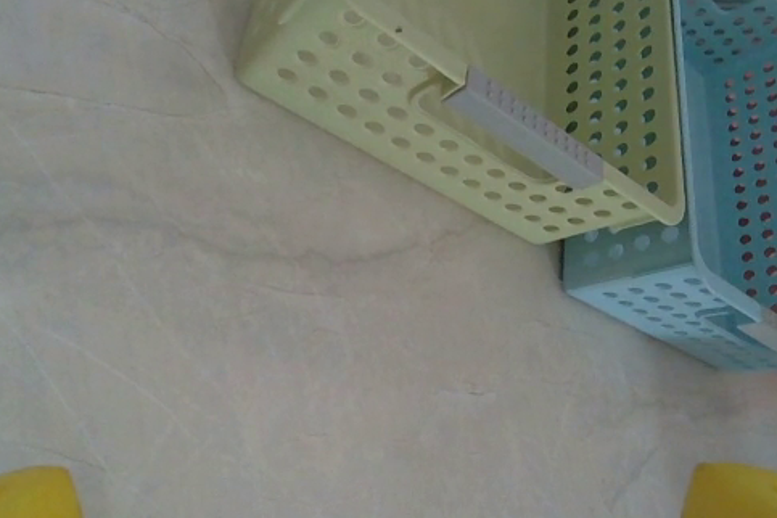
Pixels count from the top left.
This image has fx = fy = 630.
Q: Along the horizontal axis, is the yellow-green basket at 468,23 right of the end effector?
(a) Yes
(b) No
A: a
Q: Pick up or down. In the frame, which way is the blue basket at 723,298 from the yellow-green basket at 468,23?
(a) down
(b) up
A: a
Q: Moving the gripper left: does that take it toward the blue basket at 723,298?
(a) No
(b) Yes
A: a
